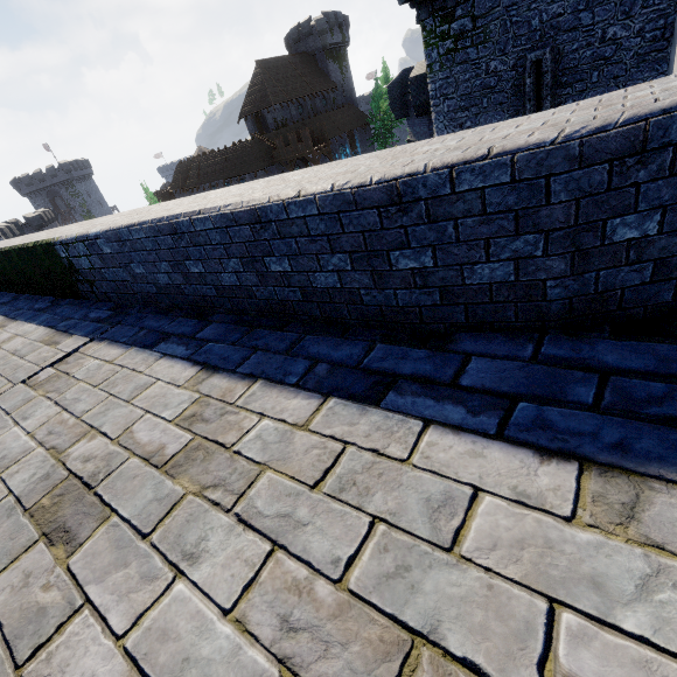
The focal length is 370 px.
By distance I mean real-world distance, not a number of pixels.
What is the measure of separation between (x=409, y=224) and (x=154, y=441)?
2047 mm

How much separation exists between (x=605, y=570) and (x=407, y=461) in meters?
0.76

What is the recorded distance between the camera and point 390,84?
21.5 metres

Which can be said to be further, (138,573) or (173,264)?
(173,264)

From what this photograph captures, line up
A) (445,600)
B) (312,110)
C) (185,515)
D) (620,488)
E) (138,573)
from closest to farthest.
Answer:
(445,600), (620,488), (138,573), (185,515), (312,110)

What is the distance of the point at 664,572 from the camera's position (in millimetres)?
1124

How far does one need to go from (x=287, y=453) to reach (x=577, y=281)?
69.4 inches

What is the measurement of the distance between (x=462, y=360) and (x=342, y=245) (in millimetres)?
1043

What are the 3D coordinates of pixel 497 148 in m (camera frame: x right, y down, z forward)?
(0.75, -0.90, 1.82)

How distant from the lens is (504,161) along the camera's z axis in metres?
1.80

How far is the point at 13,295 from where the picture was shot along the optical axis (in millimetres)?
8270

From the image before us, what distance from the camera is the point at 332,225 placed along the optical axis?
7.90 ft

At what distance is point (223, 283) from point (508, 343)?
8.12 feet

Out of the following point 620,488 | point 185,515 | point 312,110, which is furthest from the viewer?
point 312,110

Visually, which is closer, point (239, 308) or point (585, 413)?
point (585, 413)

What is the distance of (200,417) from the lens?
95.9 inches

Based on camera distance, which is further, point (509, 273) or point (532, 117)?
point (532, 117)

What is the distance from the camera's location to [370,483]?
1629mm

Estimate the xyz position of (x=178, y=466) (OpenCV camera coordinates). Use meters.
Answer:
(-0.92, 0.73, 2.10)

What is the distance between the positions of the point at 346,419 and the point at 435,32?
17.7m

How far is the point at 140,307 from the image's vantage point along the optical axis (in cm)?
475

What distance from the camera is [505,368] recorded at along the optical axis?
203 cm

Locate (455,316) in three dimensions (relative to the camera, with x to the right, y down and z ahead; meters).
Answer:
(0.73, -0.13, 2.37)
